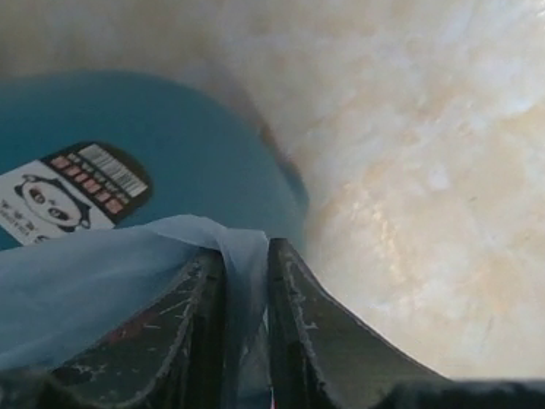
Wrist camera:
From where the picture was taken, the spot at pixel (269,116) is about 36.1 cm away.
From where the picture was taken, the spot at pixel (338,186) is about 36.6 cm away.
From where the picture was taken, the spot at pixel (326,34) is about 33.8 cm away.
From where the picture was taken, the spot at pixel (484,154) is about 34.2 cm away.
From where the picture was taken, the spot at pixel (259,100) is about 35.9 cm away.
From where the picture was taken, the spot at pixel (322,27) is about 33.8 cm away.
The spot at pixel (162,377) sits 7.1 cm from the camera.
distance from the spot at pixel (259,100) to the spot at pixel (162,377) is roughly 29.9 cm
